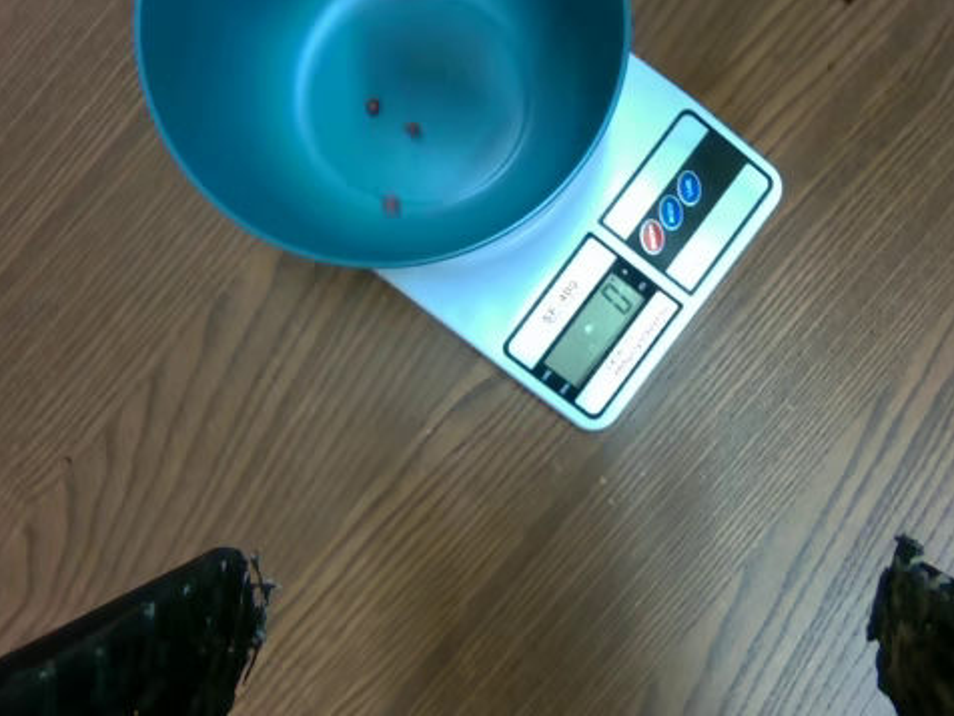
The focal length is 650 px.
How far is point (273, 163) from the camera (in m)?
0.26
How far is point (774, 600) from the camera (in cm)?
31.4
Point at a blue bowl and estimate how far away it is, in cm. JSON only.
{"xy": [484, 67], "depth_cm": 28.5}
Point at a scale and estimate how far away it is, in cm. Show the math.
Location: (574, 301)
Edges: (489, 357), (690, 96)
Size in the image = √((690 − 489)² + (357 − 96)²) = 329 px
Physical size ≈ 15.2 cm
Distance from the camera = focal length × physical size ÷ size in the image = 650 × 15.2 ÷ 329 = 30.0 cm
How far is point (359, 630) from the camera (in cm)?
31.2
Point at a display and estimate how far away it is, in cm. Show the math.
Location: (614, 305)
Edges: (560, 376), (628, 285)
Size in the image = √((628 − 560)² + (376 − 285)²) = 114 px
Physical size ≈ 5.2 cm
Distance from the camera = focal length × physical size ÷ size in the image = 650 × 5.2 ÷ 114 = 29.6 cm
